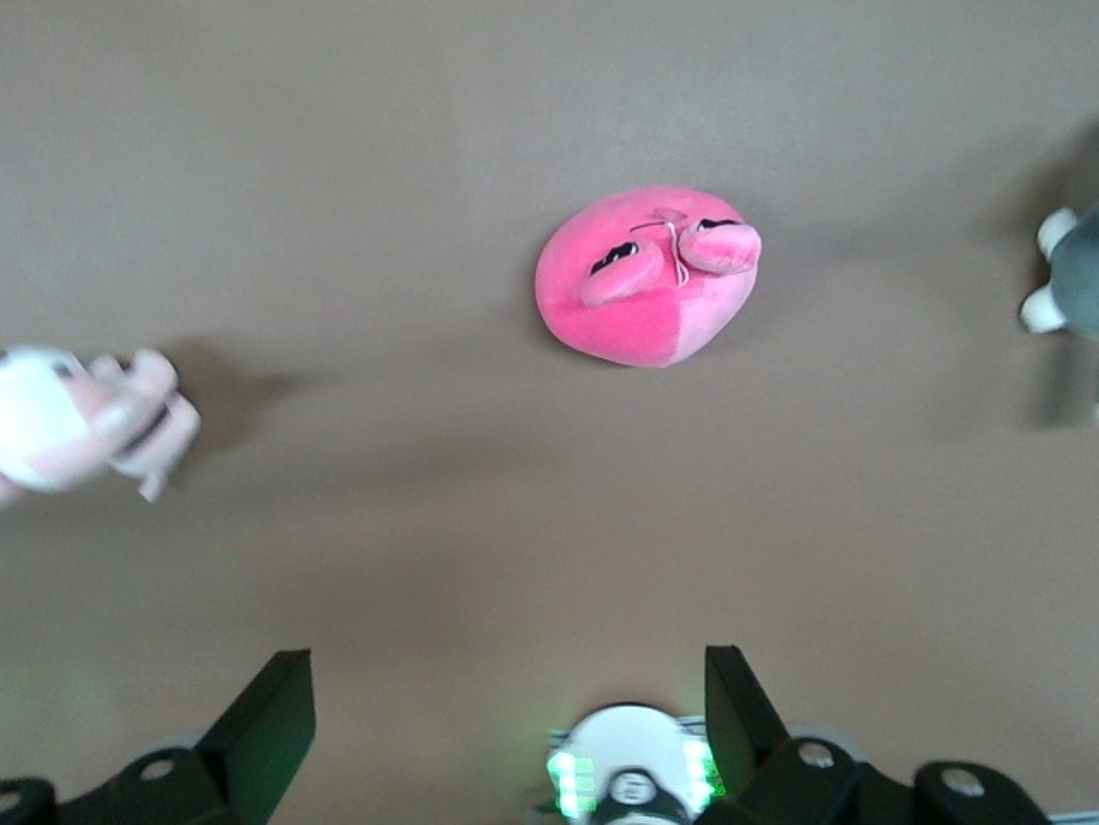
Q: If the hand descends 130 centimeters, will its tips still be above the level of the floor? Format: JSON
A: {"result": false}
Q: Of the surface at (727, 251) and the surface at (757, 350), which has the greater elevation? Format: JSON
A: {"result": "surface at (727, 251)"}
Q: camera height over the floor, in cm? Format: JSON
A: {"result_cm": 65.6}
